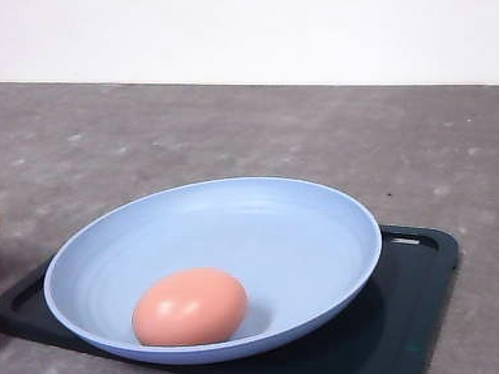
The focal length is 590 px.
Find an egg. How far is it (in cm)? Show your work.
Position in the image: (190, 306)
Opposite edges: (136, 306), (246, 306)
Span in the image = 246 - 136 = 110 px
True span: about 5.5 cm
Distance = focal length * true span / span in the image = 590 * 5.5 / 110 = 29.5 cm
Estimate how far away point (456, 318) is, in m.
0.331
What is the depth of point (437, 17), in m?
0.663
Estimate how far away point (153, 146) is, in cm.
60.3
